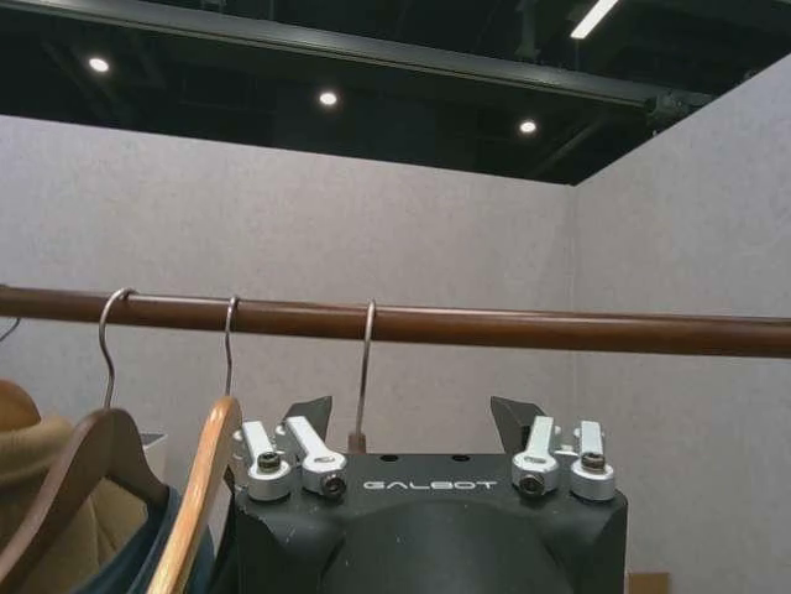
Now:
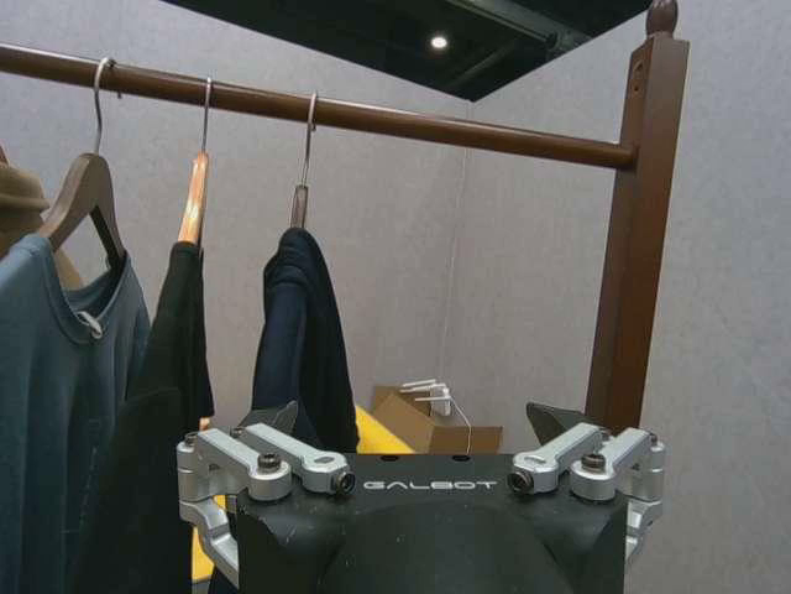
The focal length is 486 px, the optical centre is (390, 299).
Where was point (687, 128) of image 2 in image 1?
out of view
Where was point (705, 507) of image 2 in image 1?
out of view
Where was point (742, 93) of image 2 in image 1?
out of view
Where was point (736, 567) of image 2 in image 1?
out of view
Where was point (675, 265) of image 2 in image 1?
out of view
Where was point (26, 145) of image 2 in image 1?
hidden
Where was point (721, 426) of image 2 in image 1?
out of view
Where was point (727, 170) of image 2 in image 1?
out of view
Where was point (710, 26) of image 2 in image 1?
out of view
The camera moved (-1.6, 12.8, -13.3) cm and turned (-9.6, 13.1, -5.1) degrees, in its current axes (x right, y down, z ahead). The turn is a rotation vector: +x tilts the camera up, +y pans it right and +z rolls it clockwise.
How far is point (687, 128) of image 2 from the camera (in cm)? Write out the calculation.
Match in image 1: out of view, so can't triangulate
Depth by eye ≈ 77.3 cm
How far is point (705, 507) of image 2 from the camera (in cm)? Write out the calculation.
Match in image 1: out of view, so can't triangulate
Depth by eye ≈ 79.4 cm
